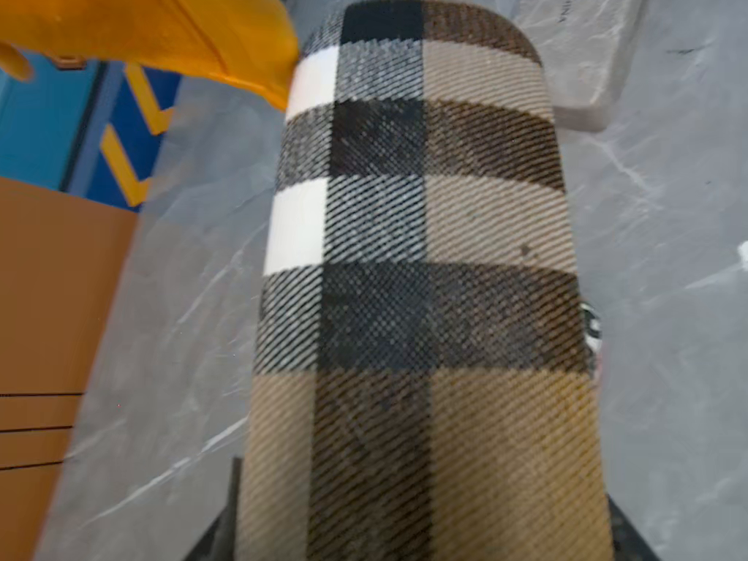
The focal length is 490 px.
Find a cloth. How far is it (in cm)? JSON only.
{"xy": [425, 554], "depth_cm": 6.7}
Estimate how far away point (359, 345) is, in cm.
7.7
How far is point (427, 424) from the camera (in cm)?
7.2
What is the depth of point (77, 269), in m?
0.540
